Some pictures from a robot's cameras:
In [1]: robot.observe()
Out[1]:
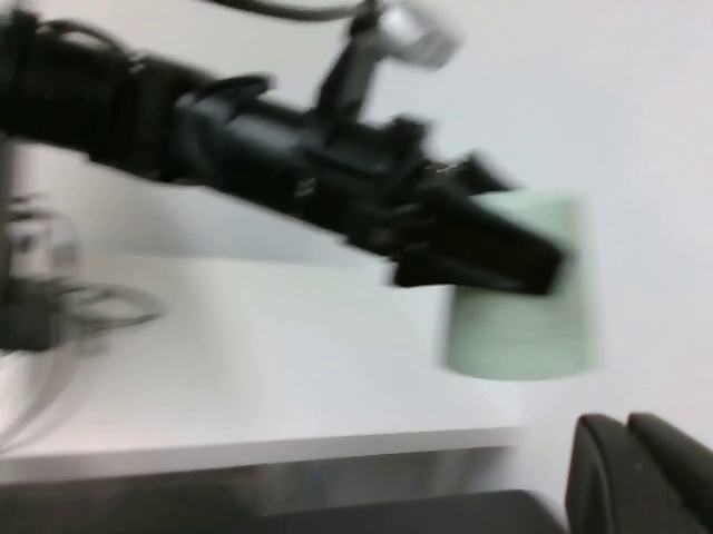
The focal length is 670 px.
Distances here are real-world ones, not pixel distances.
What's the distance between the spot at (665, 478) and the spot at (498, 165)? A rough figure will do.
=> 85 cm
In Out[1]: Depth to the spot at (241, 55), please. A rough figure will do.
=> 101 cm
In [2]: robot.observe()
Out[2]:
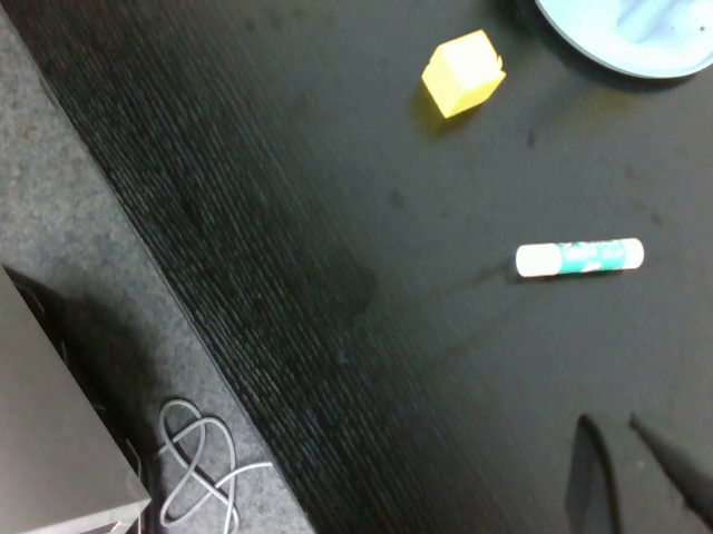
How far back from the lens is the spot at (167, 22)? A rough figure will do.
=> 42 cm
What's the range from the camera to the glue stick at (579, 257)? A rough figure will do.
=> 45 cm
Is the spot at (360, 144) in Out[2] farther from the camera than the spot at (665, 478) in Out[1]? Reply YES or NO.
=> YES
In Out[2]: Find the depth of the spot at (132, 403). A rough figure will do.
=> 98 cm
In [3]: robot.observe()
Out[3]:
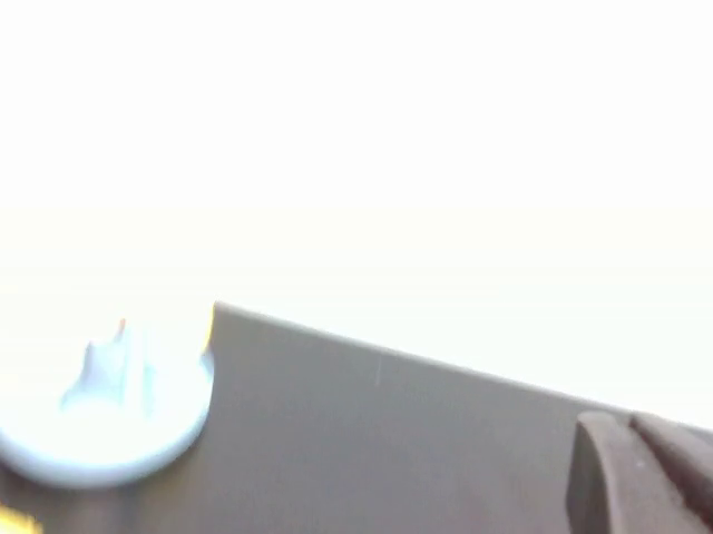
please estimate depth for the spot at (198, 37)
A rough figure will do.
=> 57 cm
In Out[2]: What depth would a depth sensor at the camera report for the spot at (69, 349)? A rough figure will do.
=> 98 cm
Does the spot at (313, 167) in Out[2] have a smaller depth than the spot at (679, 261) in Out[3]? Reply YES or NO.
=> YES
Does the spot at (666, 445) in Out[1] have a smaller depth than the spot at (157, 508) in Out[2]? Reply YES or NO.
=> YES
